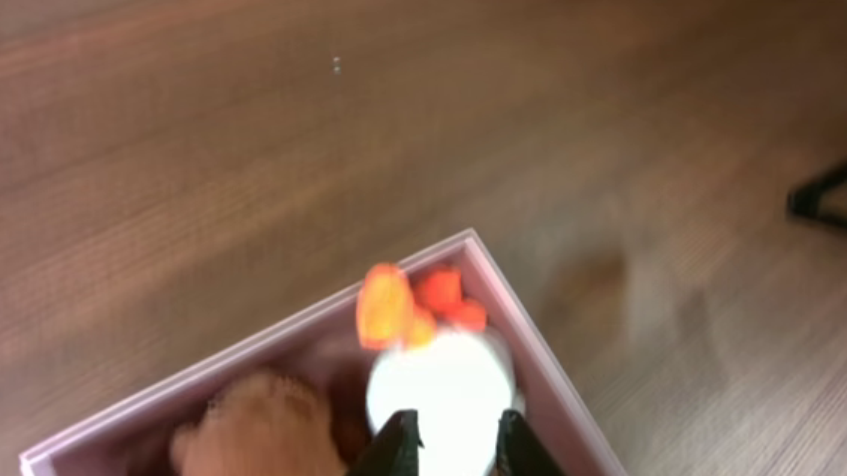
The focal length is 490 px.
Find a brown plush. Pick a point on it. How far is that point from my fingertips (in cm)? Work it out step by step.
Where the fingertips would meet: at (457, 433), depth: about 9.5 cm
Brown plush: at (259, 467), depth: about 18.6 cm
Forward = object depth - fingertip depth = 18.6 - 9.5 = 9.1 cm
Right of the fingertips: about -7.7 cm
Down from the fingertips: about 4.6 cm
Straight-line distance = sqrt(forward^2 + right^2 + down^2) = sqrt(9.1^2 + (-7.7)^2 + 4.6^2) = 12.8 cm
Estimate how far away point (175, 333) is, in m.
0.268
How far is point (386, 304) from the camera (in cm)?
20.8
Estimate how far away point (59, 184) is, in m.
0.276
